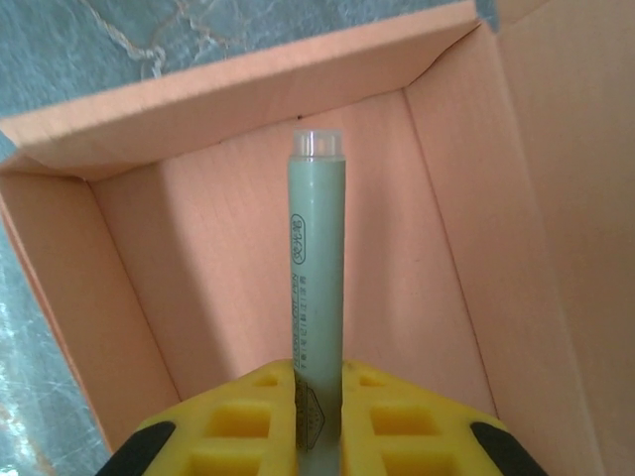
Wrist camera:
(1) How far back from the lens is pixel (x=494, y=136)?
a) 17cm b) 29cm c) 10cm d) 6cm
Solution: c) 10cm
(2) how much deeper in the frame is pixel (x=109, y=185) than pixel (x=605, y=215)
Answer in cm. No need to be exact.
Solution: 3cm
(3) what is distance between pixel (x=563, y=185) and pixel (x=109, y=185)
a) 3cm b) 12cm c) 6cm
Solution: b) 12cm
